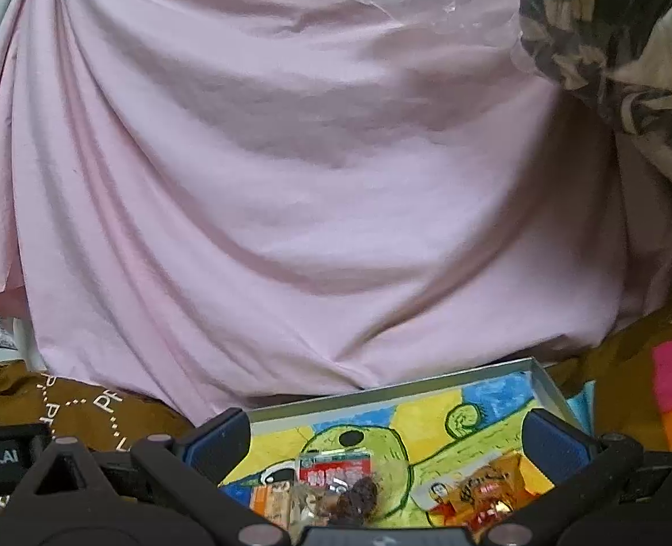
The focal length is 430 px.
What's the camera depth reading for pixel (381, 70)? 16.5 inches
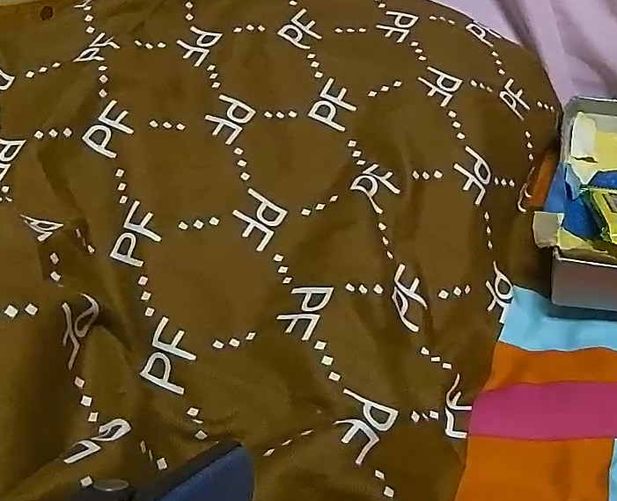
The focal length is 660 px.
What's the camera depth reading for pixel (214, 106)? 15.7 inches
